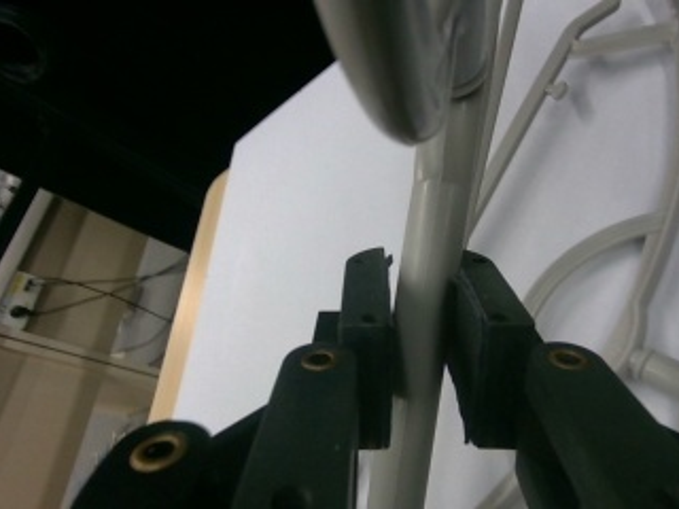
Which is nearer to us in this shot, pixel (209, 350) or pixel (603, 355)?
Pixel (603, 355)

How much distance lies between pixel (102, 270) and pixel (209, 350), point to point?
1327 millimeters

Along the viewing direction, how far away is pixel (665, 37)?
208 millimeters

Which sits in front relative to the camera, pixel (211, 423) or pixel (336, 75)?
Pixel (211, 423)

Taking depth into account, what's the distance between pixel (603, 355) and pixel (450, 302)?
125 millimeters

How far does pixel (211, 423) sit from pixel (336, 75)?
350 millimeters

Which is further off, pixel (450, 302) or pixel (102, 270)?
Pixel (102, 270)

